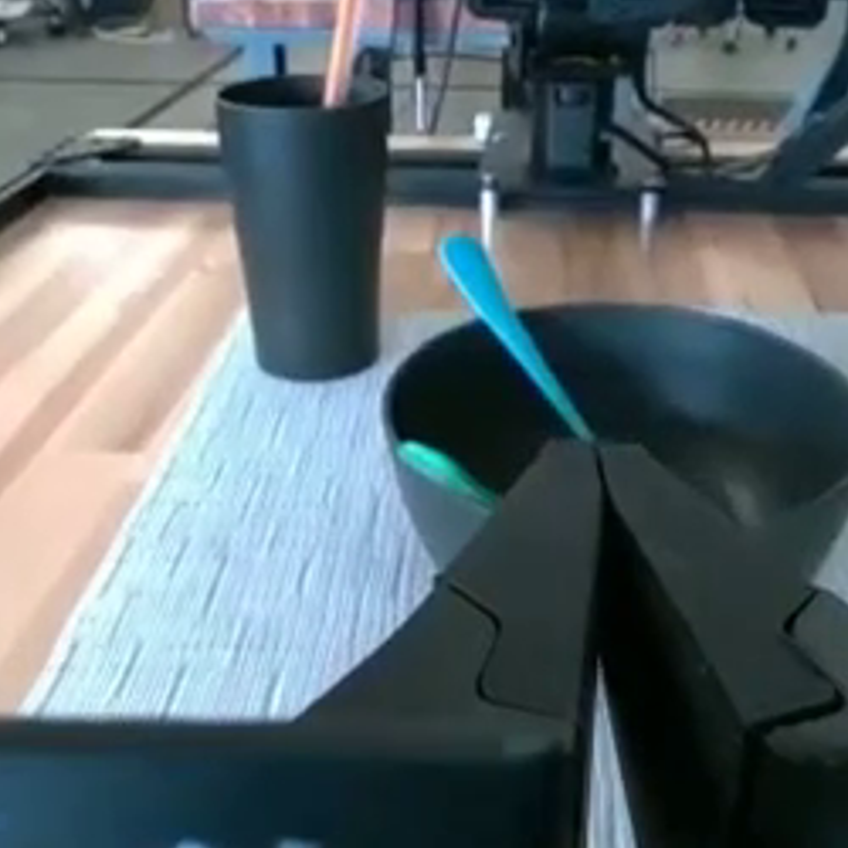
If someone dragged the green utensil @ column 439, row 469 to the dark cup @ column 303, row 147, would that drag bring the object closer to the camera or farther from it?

farther

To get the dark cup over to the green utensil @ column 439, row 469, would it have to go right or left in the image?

right

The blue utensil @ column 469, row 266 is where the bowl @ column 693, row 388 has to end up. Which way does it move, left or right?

left

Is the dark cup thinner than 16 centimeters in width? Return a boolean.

True

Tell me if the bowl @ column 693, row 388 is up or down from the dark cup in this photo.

down

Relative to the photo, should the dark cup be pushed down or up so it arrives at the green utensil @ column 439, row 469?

down

